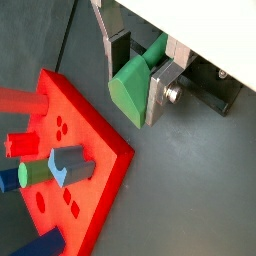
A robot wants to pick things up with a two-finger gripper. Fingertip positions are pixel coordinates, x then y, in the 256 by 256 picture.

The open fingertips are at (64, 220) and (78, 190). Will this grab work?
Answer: No

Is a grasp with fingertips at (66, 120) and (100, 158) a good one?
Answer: No

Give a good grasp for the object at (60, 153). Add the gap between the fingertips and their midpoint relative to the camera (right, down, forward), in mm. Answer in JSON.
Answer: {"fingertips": [[61, 143], [89, 191]], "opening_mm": 80, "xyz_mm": [-76, 41, 234]}

